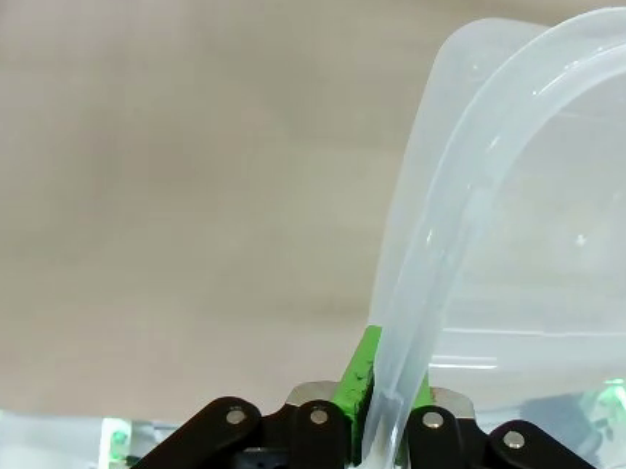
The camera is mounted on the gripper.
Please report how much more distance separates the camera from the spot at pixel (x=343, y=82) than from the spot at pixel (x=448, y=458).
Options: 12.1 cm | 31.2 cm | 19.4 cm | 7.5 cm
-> 19.4 cm
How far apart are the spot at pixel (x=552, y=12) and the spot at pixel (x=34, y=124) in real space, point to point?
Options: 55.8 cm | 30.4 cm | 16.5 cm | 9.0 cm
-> 30.4 cm
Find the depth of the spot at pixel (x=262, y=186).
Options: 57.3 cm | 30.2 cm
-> 30.2 cm
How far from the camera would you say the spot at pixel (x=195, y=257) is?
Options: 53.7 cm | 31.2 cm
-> 31.2 cm
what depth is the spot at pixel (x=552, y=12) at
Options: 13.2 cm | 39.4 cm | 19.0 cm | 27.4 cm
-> 27.4 cm
